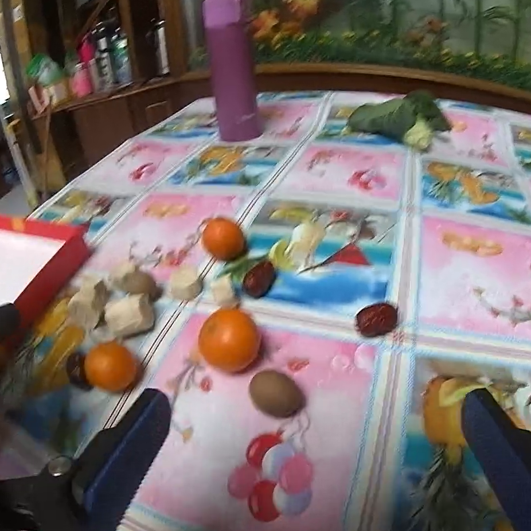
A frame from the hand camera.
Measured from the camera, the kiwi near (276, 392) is 0.167 metres away.
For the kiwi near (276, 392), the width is 0.029 metres.
